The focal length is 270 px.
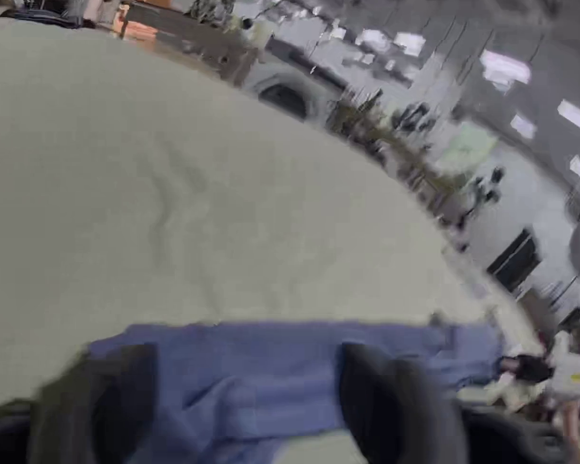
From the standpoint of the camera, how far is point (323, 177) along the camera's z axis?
2.126 ft

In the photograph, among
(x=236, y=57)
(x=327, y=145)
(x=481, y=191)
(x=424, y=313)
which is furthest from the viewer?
(x=481, y=191)

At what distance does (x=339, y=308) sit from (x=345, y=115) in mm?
1707

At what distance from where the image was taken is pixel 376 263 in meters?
0.47

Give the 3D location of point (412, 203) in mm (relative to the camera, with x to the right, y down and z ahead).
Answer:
(581, -128, 1203)

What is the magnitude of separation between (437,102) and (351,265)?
751.8 cm

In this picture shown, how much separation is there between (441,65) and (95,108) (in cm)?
772.2

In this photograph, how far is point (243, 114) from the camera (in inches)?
26.67

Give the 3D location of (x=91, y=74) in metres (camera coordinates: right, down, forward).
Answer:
(-0.368, -0.308, 0.361)

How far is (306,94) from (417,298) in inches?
57.09

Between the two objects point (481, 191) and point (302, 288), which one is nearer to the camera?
point (302, 288)

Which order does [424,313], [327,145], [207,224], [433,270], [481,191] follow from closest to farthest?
[207,224], [424,313], [433,270], [327,145], [481,191]

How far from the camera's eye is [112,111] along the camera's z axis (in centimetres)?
31.6

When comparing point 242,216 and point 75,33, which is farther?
point 75,33

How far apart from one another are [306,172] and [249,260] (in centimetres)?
36.2

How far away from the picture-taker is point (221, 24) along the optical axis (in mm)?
1303

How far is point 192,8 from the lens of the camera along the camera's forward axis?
125.6cm

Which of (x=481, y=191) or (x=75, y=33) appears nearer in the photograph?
(x=75, y=33)

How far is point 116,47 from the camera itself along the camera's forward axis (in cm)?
58.8

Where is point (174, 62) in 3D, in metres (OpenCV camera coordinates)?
(-0.408, -0.641, 0.818)

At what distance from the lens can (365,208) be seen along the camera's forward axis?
664 mm

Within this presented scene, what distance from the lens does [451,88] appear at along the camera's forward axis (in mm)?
5740

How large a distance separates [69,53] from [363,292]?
0.77 metres
